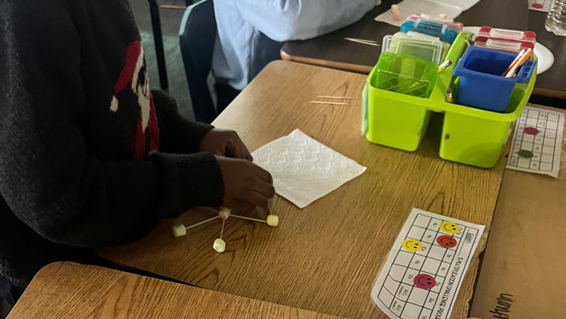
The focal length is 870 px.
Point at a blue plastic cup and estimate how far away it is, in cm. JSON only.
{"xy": [488, 78], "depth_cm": 136.0}
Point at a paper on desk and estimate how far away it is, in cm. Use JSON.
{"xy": [304, 167], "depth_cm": 145.6}
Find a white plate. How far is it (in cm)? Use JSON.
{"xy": [538, 51], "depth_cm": 179.8}
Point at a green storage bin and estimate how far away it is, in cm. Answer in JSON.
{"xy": [458, 121], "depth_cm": 141.9}
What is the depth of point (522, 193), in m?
1.436
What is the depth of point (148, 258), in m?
1.280
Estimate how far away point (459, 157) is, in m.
1.454
